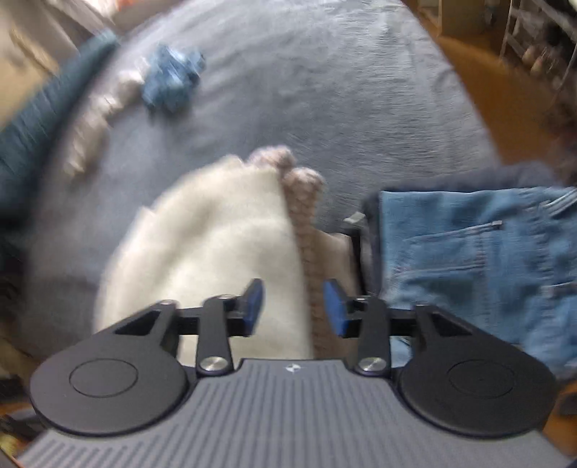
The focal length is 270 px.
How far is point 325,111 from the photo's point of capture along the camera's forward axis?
39.5cm

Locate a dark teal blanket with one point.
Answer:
(29,137)

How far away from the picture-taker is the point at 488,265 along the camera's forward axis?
0.18 metres

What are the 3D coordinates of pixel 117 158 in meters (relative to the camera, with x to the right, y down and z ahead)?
(-0.448, -0.175, 0.567)

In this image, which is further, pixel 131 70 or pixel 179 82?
pixel 131 70

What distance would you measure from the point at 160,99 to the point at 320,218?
20.06 inches

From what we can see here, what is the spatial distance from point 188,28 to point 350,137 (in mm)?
848

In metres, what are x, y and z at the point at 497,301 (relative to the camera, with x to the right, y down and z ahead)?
(0.176, 0.065, 0.171)

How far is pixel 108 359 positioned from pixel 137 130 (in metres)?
0.69

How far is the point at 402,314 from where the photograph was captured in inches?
3.32

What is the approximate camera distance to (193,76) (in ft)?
1.86

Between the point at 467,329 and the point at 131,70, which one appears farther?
the point at 131,70

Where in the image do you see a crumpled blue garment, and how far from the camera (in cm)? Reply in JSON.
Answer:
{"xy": [170, 83], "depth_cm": 55.7}

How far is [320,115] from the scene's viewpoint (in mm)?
394

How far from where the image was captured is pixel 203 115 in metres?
0.49

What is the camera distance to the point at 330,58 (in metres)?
0.43

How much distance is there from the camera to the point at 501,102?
77.5 centimetres

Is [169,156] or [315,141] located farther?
[169,156]

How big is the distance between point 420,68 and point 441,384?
0.53m
